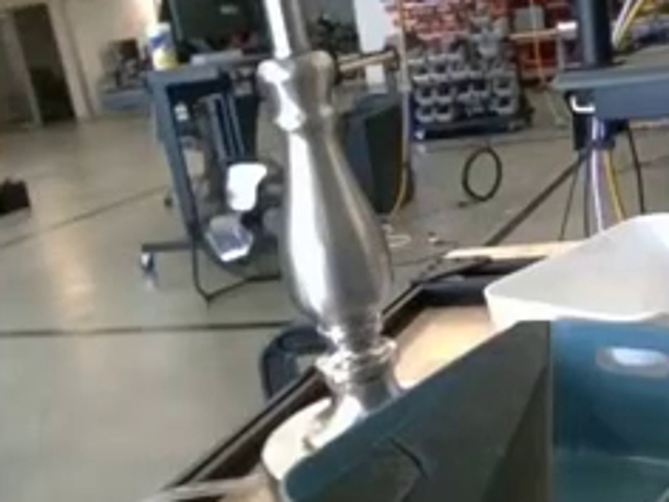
the spot at [506, 92] further than 200 centimetres from cam
Answer yes or no.
yes
Compute the norm of the vector from the spot at [55, 231] to the spot at [463, 205]. Spell it out.
two hundred twenty-six centimetres
Do you think the spot at [75, 262] or the spot at [1, 324] is closer to the camera?
the spot at [1, 324]
Taking 440 centimetres as the threshold, is the spot at [58, 114] beyond it from the camera? Answer yes or no.
yes
Can you measure the spot at [24, 191] to the spot at [506, 92]? Spell it out.
two hundred sixty centimetres
